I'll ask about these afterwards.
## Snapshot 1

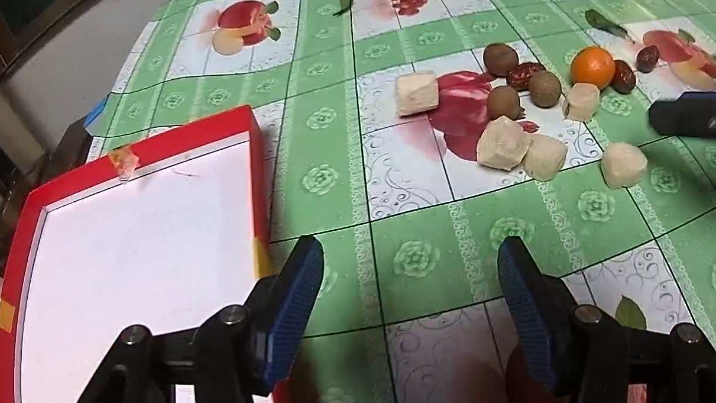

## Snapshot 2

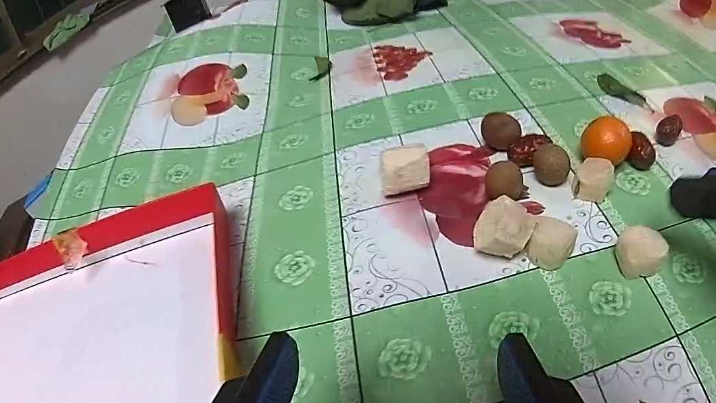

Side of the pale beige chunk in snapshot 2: right.
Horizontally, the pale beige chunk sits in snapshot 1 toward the right.
